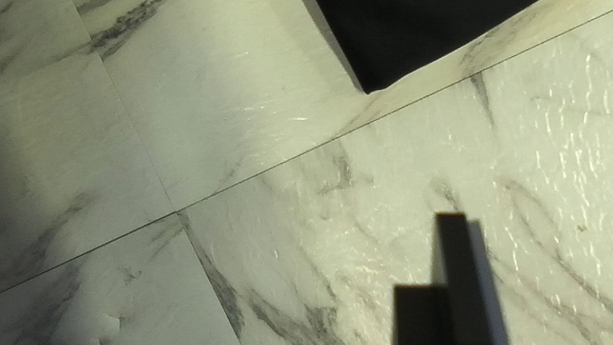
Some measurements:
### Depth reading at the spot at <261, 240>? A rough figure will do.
46 cm.

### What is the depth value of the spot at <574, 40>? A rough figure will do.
43 cm.

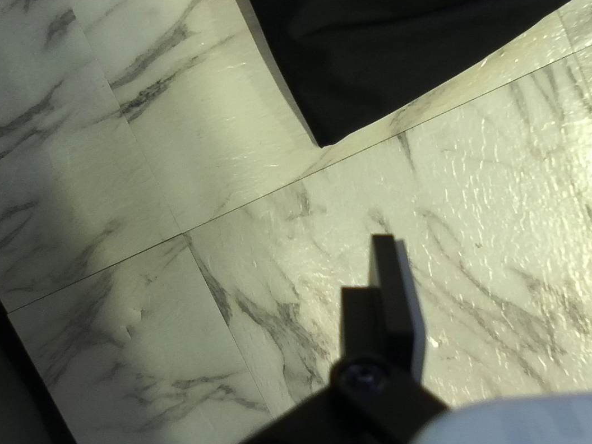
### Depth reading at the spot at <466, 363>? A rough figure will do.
45 cm.

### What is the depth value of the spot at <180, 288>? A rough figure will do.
47 cm.

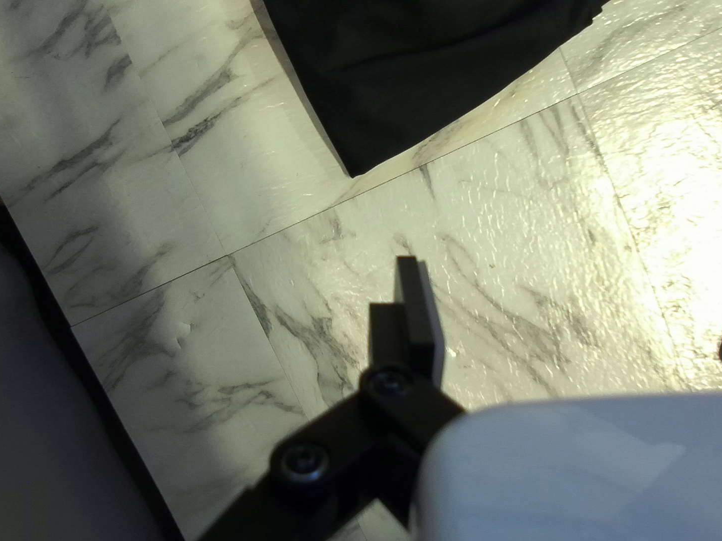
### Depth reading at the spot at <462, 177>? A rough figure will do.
44 cm.

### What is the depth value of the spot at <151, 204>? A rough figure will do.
46 cm.

